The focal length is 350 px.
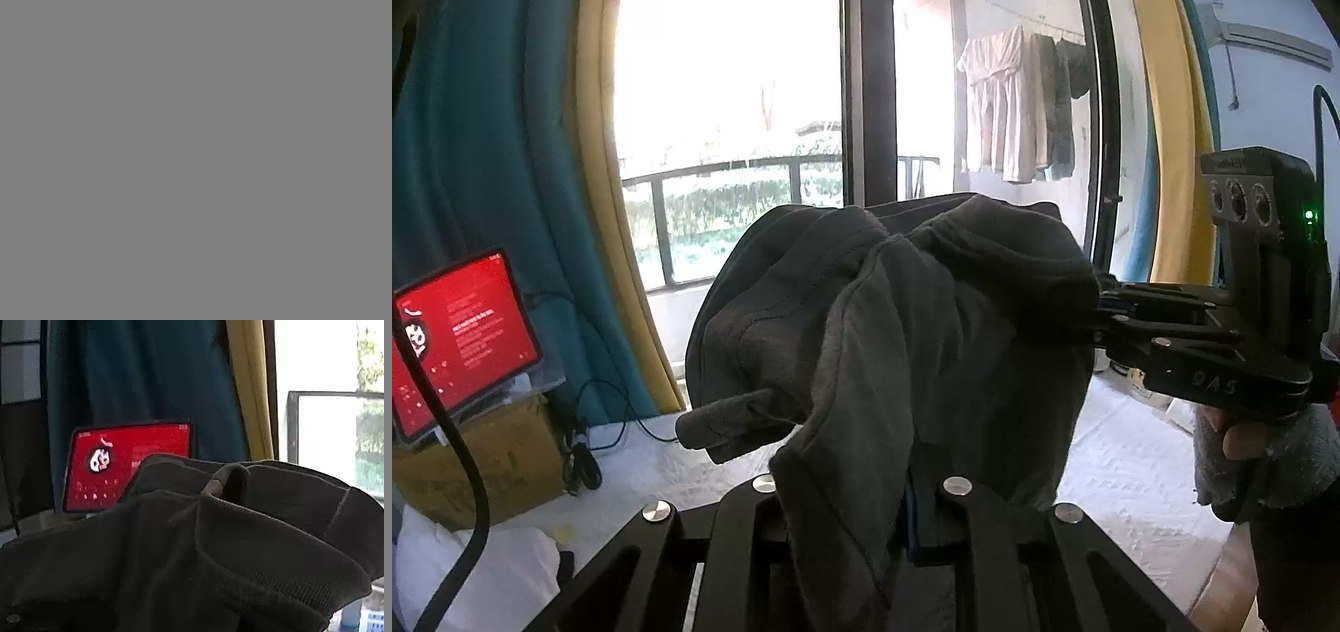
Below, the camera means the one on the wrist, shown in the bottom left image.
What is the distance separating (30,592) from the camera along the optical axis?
158mm

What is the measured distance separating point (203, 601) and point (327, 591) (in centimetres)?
5.0

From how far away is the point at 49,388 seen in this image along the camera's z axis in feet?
2.224

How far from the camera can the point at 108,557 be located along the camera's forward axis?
155 millimetres

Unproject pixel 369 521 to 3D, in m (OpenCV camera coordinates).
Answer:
(0.054, 0.013, 0.098)

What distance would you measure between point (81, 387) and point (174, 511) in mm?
697

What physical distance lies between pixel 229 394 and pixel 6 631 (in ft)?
1.408

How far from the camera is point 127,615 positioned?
0.455 feet

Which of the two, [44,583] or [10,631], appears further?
[44,583]

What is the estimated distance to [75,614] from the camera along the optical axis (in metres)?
0.149

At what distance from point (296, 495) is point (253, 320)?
38.7 centimetres

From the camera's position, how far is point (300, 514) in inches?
4.48

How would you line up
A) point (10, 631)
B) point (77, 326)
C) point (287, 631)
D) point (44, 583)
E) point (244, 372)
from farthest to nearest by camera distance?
point (77, 326) > point (244, 372) > point (44, 583) > point (10, 631) > point (287, 631)

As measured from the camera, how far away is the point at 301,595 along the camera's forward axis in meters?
0.085

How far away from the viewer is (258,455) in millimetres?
499

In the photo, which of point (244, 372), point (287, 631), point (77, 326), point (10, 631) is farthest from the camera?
point (77, 326)

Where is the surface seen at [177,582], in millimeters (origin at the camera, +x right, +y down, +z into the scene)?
(-6, 40, 130)

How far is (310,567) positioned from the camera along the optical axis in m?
0.088

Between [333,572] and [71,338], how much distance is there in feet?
2.507

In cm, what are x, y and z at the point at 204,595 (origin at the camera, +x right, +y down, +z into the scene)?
(0.4, 4.2, 12.0)

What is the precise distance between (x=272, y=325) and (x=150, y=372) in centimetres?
30.2

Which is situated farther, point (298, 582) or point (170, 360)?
point (170, 360)

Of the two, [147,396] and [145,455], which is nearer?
[145,455]
